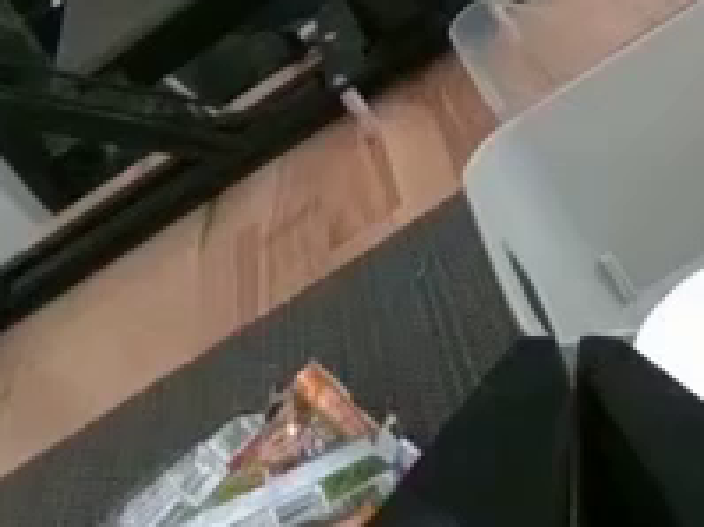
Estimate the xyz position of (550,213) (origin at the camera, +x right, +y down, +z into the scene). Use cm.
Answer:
(6.6, -1.7, 38.2)

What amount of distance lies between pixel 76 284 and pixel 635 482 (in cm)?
73.5

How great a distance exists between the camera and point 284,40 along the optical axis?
3.109 feet

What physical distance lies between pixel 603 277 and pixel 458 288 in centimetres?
10.0

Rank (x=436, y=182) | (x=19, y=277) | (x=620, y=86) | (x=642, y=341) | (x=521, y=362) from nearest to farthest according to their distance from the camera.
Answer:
1. (x=521, y=362)
2. (x=642, y=341)
3. (x=620, y=86)
4. (x=436, y=182)
5. (x=19, y=277)

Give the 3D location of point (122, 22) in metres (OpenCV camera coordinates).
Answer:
(-0.219, -0.232, 1.122)

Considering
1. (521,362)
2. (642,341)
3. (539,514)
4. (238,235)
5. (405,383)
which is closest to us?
(539,514)

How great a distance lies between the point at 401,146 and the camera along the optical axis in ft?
2.130

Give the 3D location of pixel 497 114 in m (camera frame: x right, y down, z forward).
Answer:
(0.075, -0.077, 0.593)

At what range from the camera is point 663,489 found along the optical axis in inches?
2.87

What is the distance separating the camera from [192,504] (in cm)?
40.7

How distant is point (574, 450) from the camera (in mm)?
85

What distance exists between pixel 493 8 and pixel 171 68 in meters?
0.481

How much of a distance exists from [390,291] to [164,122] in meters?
0.317

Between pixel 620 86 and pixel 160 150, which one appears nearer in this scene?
pixel 620 86

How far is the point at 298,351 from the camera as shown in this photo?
20.74 inches

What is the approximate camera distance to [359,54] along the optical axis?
2.435 ft

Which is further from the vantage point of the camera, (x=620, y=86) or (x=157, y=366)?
(x=157, y=366)

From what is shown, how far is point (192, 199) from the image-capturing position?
776mm

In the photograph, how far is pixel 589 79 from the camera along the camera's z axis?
0.368 metres

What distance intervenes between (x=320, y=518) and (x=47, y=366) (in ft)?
1.212

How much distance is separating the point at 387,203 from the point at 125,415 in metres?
0.167
